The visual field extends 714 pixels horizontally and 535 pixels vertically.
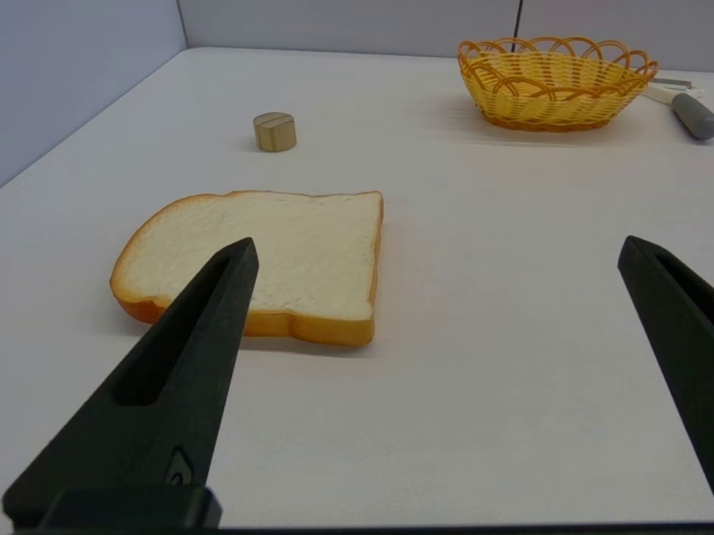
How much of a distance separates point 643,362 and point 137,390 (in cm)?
22.4

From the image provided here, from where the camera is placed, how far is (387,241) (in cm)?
30.1

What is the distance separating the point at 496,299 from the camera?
0.257 m

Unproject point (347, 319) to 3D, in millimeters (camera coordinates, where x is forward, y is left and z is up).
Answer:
(222, 4, -24)

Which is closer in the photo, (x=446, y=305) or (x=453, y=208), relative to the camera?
(x=446, y=305)

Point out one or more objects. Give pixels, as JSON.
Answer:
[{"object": "tan crust", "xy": [259, 259]}]

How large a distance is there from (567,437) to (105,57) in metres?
0.498

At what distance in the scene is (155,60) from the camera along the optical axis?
21.70 inches

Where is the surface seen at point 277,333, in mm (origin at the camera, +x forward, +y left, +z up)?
(238, 38, -32)

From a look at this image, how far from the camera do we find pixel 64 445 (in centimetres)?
7.0

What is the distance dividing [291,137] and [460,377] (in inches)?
10.20

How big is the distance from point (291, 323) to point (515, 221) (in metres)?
0.170

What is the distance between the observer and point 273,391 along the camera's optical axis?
21.9 centimetres

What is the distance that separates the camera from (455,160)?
0.381m

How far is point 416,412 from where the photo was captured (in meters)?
0.206

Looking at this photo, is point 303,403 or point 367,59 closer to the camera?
point 303,403

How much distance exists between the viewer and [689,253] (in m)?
0.281
